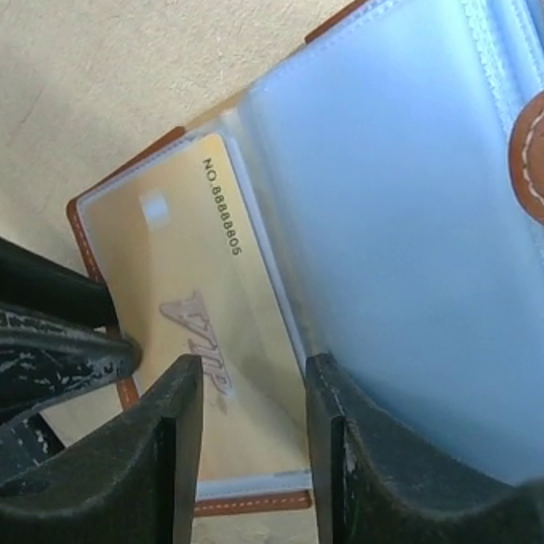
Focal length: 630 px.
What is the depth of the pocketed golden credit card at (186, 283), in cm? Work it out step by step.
Real span ≈ 8.8 cm
Opposite edges: (147, 162), (249, 475)
Span in the image = √((249 − 147)² + (475 − 162)²) = 329 px
Depth = focal length × real span / span in the image = 630 × 8.8 / 329 = 16.9 cm
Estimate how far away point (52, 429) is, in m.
0.234
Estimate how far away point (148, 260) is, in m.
0.174
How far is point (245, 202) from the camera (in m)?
0.148
